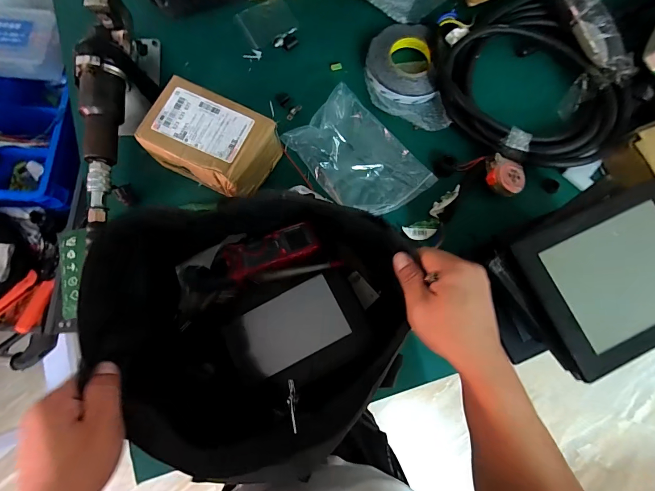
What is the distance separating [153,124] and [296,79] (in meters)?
0.269

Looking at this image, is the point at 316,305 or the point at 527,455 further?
the point at 316,305

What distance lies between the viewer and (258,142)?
0.478 m

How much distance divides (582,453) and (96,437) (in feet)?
5.352

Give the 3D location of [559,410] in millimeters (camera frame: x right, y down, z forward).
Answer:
(873, 622, 1254)

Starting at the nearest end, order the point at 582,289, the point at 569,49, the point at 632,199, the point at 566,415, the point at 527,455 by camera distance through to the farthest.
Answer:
the point at 527,455, the point at 632,199, the point at 582,289, the point at 569,49, the point at 566,415

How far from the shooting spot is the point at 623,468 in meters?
1.242

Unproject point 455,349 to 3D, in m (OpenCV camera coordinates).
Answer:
(0.108, 0.087, 0.281)

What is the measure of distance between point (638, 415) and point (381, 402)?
991 mm

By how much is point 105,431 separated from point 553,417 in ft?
4.984

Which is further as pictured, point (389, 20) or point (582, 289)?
point (389, 20)

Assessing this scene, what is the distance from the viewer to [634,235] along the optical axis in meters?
0.421

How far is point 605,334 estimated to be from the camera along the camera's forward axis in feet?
1.494

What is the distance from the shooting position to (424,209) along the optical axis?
558 millimetres

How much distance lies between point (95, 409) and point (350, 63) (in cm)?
62.1

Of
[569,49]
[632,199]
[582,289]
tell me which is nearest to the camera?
[632,199]

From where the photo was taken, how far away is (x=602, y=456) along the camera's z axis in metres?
1.255

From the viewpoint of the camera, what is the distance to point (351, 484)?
37.8 cm

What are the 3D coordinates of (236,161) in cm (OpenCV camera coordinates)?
(-12.8, -11.8, 46.8)

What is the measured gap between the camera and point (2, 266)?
0.635 metres

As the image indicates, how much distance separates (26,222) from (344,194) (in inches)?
25.34

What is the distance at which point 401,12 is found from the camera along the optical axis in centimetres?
60.1

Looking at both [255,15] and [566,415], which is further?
[566,415]
